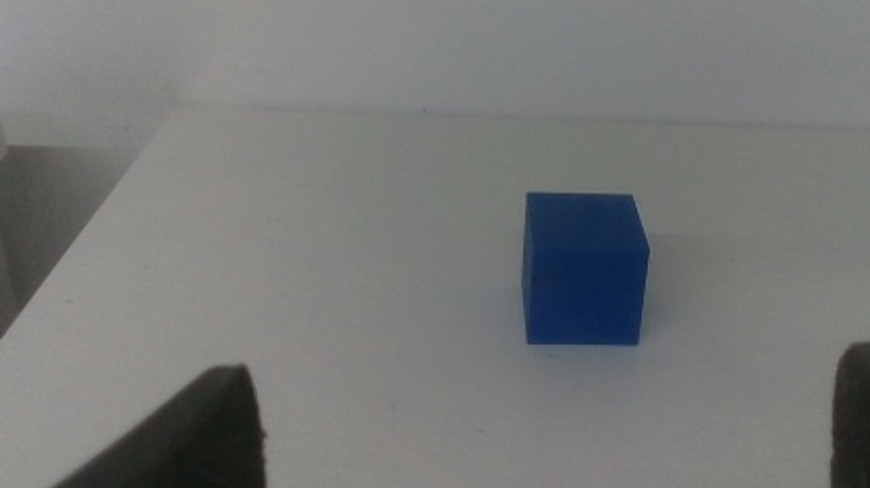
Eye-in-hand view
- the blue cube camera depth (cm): 39
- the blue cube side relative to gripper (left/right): right
